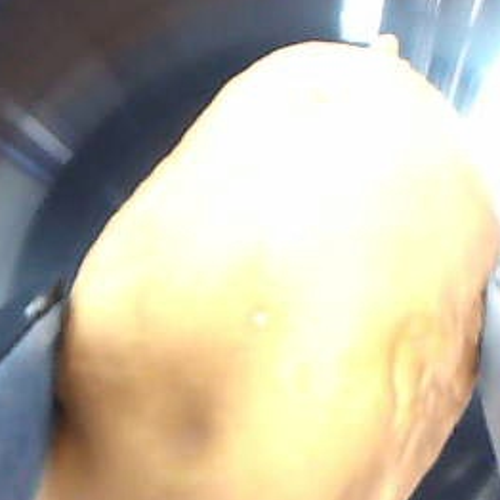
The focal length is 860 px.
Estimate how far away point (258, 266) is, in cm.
10.8
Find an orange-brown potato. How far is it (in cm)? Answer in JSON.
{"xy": [271, 342], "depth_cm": 10.4}
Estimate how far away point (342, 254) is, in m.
0.110
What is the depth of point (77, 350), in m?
0.114
